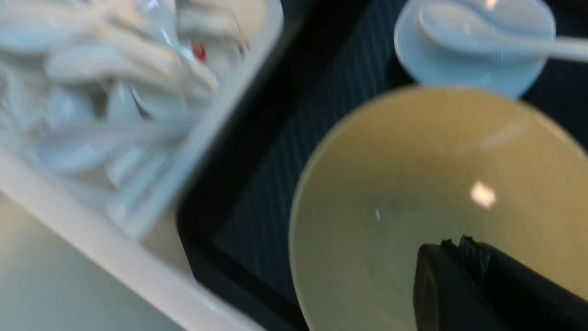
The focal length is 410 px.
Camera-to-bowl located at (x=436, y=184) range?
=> 35.7 centimeters
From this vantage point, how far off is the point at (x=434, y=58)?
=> 40.1 centimeters
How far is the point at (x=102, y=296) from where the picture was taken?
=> 37.3 centimeters
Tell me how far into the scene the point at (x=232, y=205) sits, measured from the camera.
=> 38.6 centimeters
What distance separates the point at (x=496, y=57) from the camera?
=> 39.7 centimeters
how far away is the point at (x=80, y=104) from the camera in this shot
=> 41.1 centimeters
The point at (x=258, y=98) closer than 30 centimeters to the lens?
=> no
